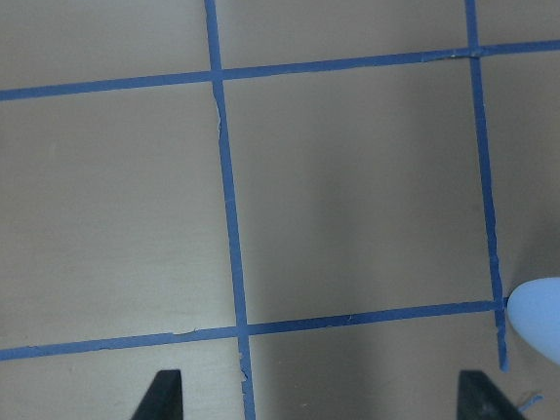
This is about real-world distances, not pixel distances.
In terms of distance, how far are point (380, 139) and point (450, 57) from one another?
10.3cm

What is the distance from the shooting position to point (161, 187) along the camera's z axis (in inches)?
16.58

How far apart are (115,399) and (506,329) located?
14.59 inches

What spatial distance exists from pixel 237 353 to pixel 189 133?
0.689 ft

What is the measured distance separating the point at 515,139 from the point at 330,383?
28.8 cm

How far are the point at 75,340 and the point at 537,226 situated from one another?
0.44m

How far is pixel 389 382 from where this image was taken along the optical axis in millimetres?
418

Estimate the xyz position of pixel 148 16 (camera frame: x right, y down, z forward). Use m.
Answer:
(-0.123, -0.182, 0.425)

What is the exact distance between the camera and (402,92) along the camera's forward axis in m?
0.43

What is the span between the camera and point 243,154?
1.387 feet

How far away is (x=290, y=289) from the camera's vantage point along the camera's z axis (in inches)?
16.52

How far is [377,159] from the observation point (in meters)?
0.42

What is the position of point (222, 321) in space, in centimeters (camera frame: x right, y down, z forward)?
(-5.3, 10.3, 41.8)

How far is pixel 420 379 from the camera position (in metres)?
0.42

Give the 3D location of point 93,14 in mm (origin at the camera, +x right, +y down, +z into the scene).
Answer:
(-175, -183, 425)

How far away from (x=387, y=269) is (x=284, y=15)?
0.26 meters

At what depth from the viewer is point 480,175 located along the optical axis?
424 mm

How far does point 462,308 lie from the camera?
421 millimetres
